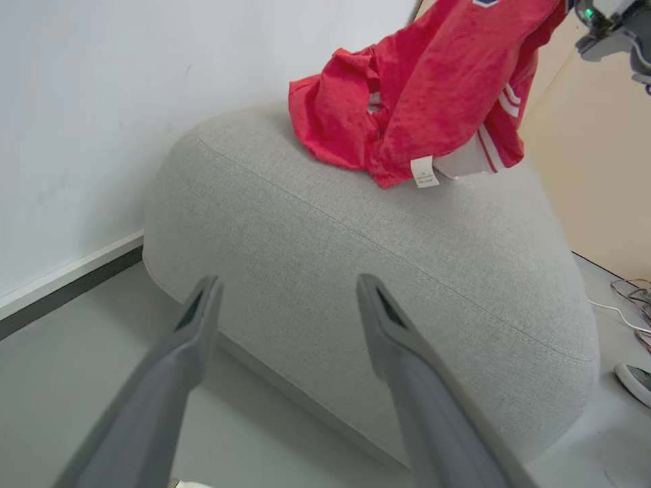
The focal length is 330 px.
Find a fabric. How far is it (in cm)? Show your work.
Position in the image: (447, 70)
Opposite edges: (289, 110), (532, 77)
Span in the image = sqrt((532 - 289)^2 + (110 - 77)^2) = 245 px
True span ≈ 24.3 cm
Distance from the camera = focal length * true span / span in the image = 330 * 24.3 / 245 = 32.7 cm
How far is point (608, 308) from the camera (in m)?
1.125
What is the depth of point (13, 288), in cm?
43.6
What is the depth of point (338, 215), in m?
0.345
